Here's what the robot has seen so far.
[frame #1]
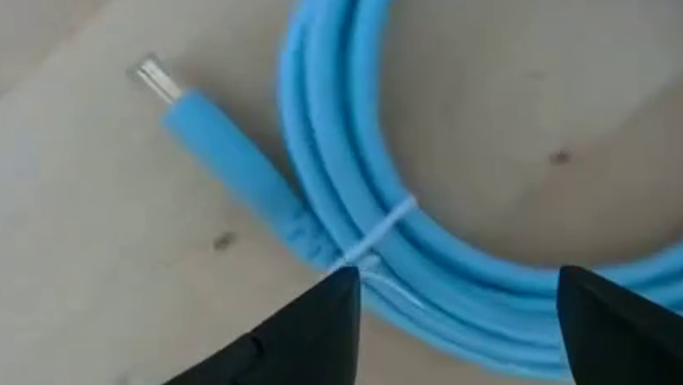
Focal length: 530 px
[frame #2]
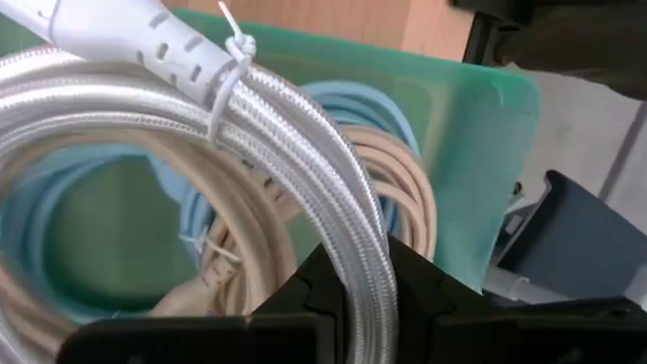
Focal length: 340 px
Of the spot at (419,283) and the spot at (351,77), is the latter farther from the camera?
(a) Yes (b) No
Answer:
a
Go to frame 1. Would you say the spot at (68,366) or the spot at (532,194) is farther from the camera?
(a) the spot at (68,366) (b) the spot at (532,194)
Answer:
a
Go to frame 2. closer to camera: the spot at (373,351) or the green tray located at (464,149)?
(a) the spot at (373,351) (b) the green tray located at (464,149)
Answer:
a
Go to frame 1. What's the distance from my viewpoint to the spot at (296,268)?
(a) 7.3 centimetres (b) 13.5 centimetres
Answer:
b
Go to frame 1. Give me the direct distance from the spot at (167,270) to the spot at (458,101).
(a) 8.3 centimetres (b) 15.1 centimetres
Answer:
a
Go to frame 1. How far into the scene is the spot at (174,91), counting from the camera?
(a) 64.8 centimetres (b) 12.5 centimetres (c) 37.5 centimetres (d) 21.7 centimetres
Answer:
b
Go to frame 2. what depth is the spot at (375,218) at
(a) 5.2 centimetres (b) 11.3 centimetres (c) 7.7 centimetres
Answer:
c
